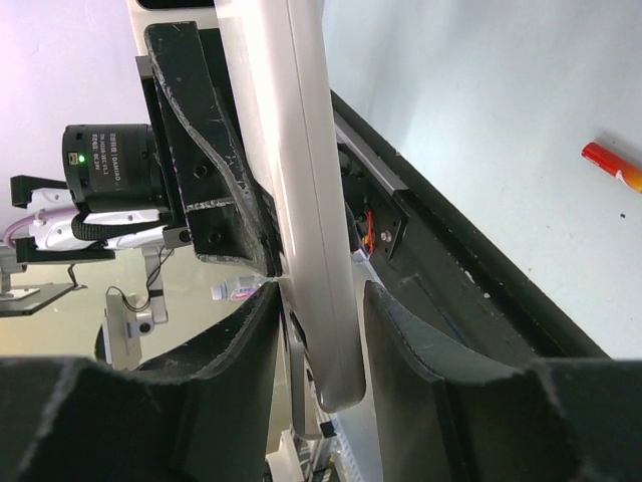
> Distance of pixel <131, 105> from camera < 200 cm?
Yes.
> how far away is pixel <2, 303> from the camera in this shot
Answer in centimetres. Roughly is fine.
65 cm.
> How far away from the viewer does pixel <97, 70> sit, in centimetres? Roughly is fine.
61 cm.
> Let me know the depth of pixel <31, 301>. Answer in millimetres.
673 mm.
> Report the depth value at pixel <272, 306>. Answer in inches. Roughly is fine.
5 in.
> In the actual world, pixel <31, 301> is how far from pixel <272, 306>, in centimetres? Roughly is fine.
75 cm.
